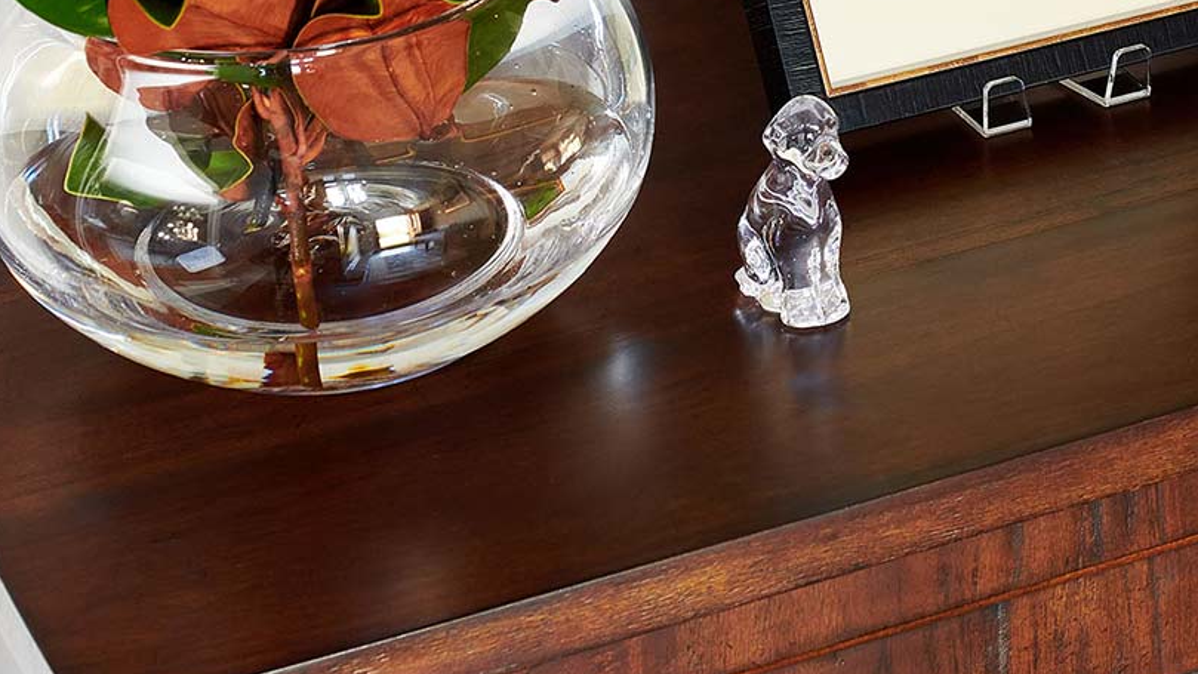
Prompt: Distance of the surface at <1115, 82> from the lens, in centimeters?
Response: 194.6cm.

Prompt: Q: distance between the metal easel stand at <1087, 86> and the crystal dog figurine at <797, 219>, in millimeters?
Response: 219mm.

